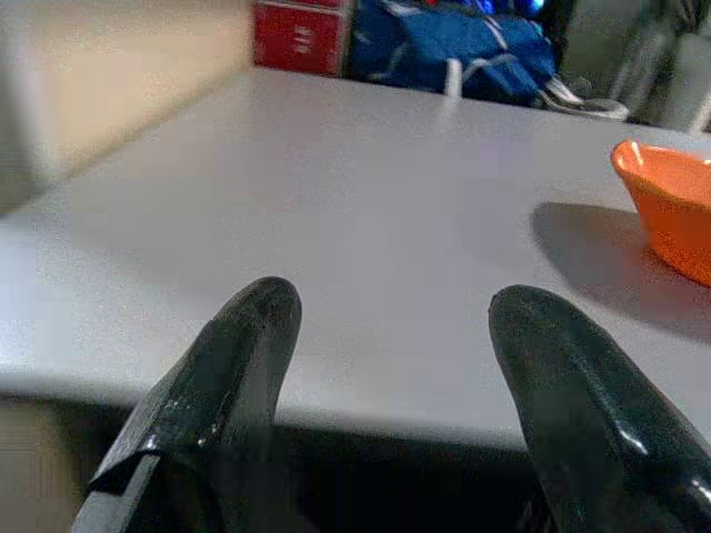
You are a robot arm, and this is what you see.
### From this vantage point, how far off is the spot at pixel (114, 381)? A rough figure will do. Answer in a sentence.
The z-distance from the camera to the spot at pixel (114, 381) is 18 centimeters.

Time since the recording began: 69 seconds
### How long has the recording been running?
69 seconds

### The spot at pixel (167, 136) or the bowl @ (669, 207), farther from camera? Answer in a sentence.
Of the spot at pixel (167, 136) and the bowl @ (669, 207), the more remote from the camera is the spot at pixel (167, 136).

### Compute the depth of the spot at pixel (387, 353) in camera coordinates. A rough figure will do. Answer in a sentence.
The range from the camera to the spot at pixel (387, 353) is 21 centimeters.

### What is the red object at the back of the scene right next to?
A blue fabric bag

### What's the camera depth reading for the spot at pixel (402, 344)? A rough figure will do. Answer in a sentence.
The camera is separated from the spot at pixel (402, 344) by 22 centimeters.

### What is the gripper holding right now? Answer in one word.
Nothing

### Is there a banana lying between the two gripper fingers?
No, there is no banana between the fingers.

